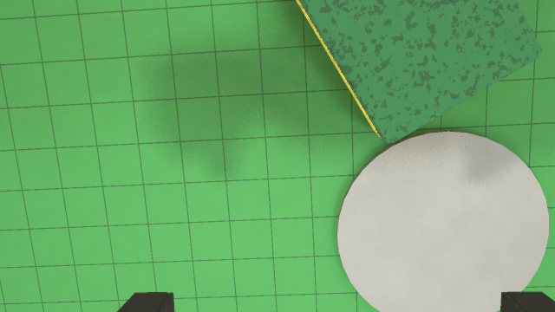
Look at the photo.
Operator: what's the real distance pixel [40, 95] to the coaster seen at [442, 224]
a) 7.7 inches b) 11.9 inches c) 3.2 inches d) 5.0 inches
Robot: a
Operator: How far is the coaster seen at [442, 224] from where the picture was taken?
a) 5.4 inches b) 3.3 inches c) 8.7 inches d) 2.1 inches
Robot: c
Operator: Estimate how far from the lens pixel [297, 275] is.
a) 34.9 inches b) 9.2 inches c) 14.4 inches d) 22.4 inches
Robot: b
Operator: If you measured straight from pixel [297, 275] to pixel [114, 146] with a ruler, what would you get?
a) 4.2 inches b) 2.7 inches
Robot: a
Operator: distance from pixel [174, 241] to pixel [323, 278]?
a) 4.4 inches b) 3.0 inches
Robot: b
